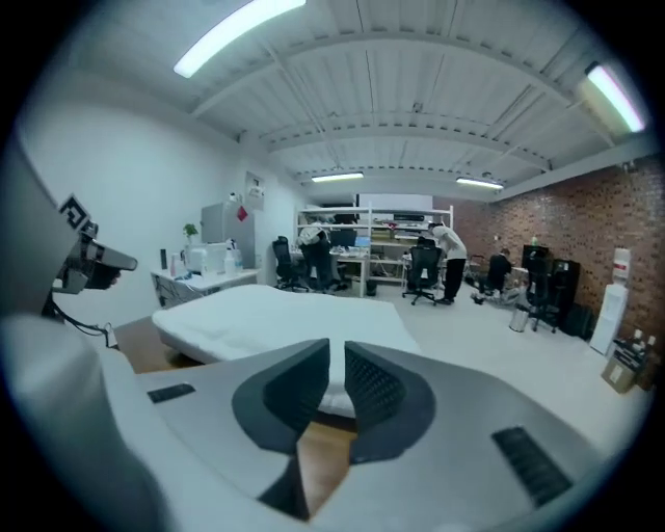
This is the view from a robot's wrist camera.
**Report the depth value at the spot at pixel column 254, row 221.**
roughly 1.91 m

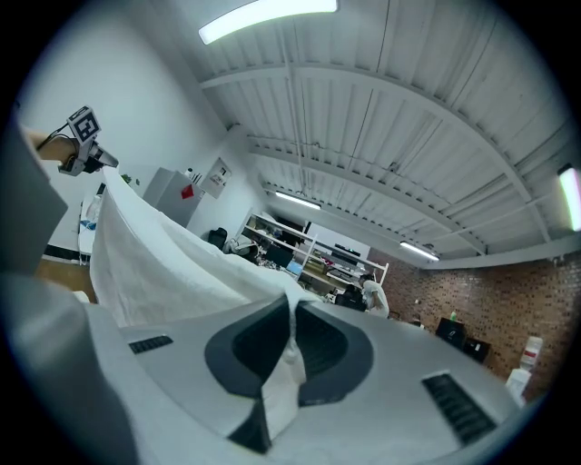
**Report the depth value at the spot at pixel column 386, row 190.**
roughly 1.84 m

